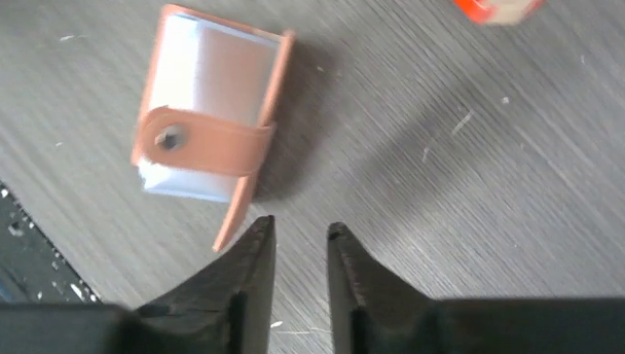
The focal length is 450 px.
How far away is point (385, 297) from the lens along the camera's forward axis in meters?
0.082

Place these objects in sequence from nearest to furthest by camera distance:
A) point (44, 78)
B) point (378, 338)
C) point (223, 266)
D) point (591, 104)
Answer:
point (378, 338) < point (223, 266) < point (591, 104) < point (44, 78)

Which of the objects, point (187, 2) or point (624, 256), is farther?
point (187, 2)

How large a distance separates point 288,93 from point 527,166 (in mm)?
140

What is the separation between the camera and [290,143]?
0.268 metres

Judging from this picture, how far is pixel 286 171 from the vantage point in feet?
0.889

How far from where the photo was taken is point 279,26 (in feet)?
0.844

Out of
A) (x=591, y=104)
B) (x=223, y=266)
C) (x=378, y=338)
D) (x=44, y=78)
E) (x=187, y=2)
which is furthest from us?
(x=44, y=78)

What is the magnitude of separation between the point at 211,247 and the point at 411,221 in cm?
12.9

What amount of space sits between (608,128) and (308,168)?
0.161 metres

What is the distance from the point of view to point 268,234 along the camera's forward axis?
12.8 cm

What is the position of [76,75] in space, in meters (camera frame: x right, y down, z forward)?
(-0.156, -0.067, 0.291)

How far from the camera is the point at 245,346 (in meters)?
0.069

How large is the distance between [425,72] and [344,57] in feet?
0.149

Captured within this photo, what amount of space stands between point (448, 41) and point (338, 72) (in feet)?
0.202

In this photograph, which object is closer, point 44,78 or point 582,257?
point 582,257

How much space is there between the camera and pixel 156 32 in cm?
27.4

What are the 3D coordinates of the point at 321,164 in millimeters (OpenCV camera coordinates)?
(5, -8, 265)

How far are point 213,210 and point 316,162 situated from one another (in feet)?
0.247

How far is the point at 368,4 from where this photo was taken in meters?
0.244

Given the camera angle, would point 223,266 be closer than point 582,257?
Yes

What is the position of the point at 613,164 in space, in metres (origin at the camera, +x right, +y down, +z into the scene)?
(0.157, -0.007, 0.231)

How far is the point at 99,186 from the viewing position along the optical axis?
0.302 meters
